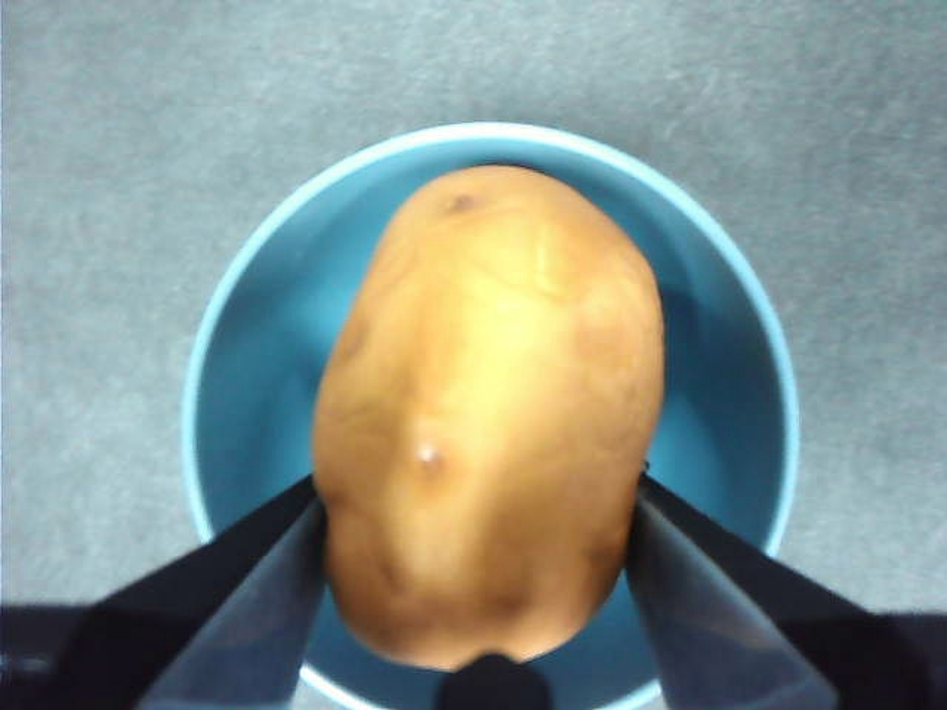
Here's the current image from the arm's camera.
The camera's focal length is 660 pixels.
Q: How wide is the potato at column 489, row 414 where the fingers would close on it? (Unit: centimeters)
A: Looks like 5.4 centimeters.
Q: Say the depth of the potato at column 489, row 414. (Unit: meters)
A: Approximately 0.091 meters.
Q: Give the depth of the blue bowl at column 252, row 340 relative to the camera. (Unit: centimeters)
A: 14.8 centimeters.
